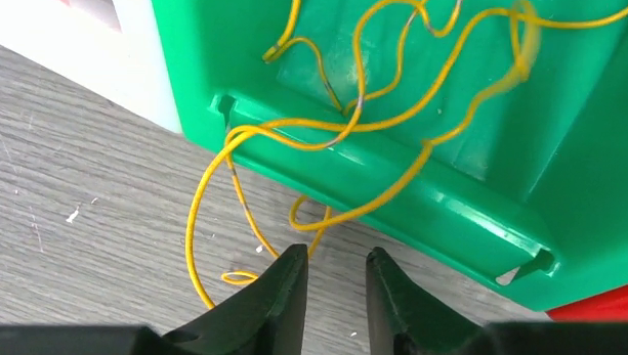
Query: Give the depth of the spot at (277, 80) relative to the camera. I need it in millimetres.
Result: ~155 millimetres.
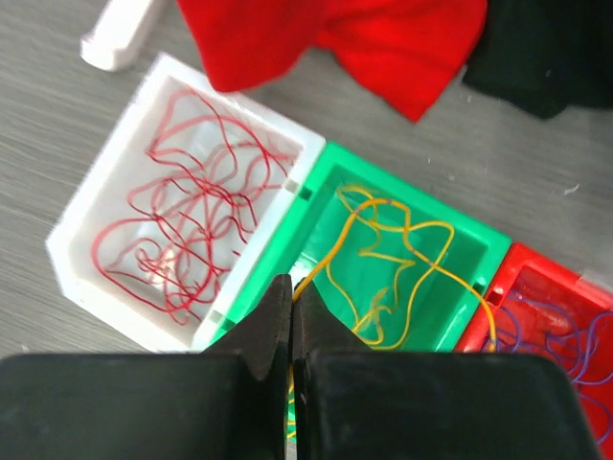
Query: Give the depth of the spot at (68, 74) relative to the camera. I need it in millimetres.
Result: ~348 millimetres.
